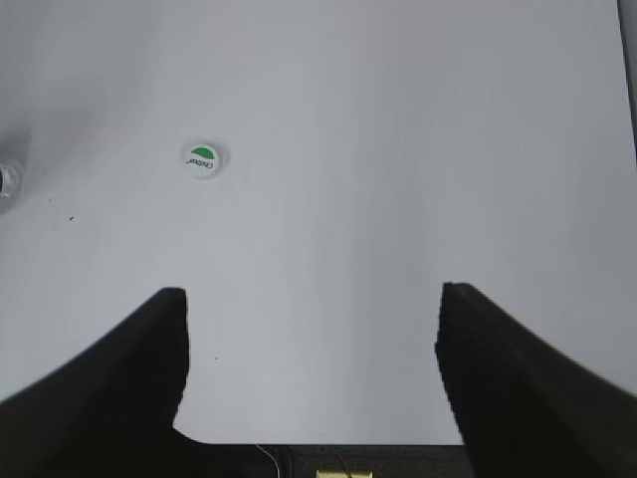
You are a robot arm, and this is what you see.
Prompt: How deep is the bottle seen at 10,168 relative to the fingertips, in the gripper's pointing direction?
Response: 32.7 centimetres ahead.

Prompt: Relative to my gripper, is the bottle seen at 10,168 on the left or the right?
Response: Going by the photo, left.

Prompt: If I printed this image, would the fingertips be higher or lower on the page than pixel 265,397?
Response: In the image, the fingertips appear higher than pixel 265,397.

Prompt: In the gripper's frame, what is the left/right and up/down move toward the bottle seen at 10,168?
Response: Go 26.7 centimetres left and 6.6 centimetres down.

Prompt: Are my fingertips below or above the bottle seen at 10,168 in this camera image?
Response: The fingertips appear below the bottle seen at 10,168 in the camera image.

